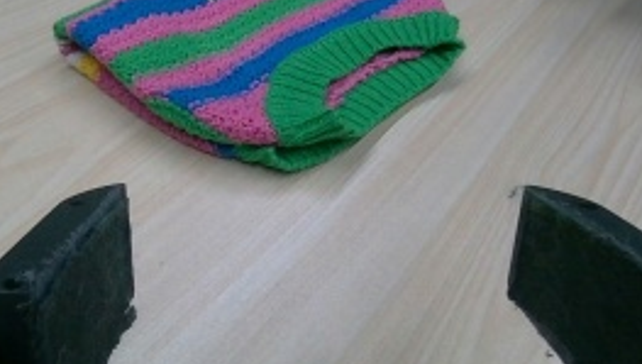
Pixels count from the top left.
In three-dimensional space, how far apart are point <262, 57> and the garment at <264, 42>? About 1.2 cm
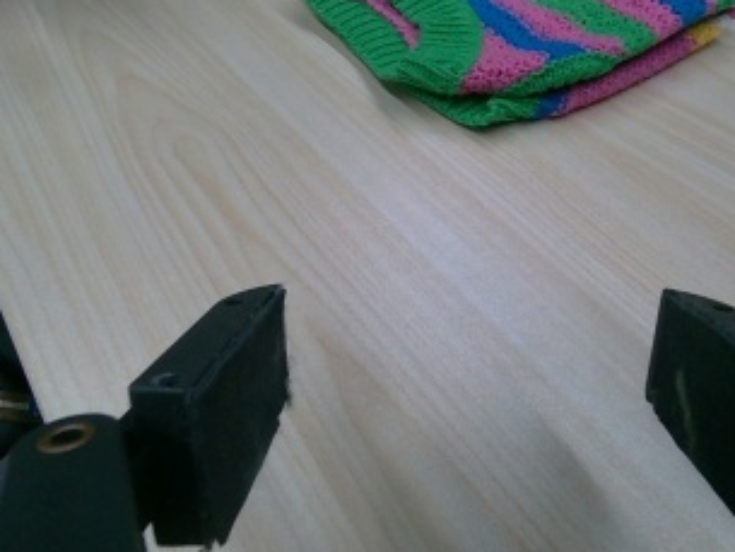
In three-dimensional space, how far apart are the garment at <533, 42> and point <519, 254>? About 8.6 cm
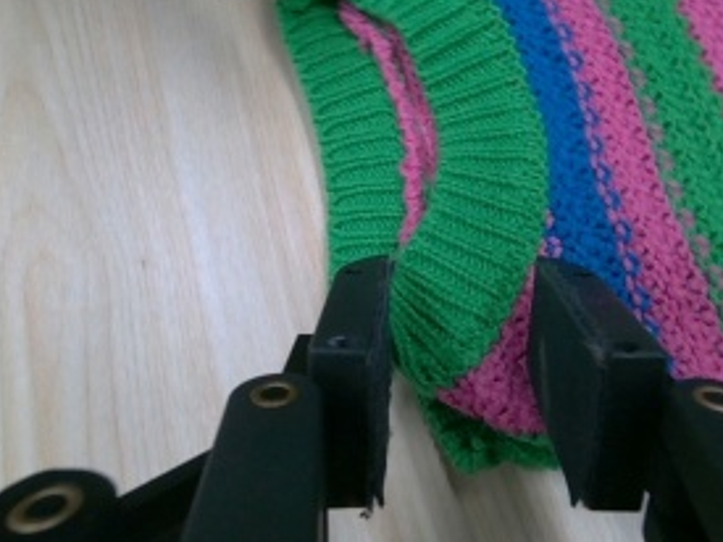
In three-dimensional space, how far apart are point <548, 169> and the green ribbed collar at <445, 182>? About 1.8 cm
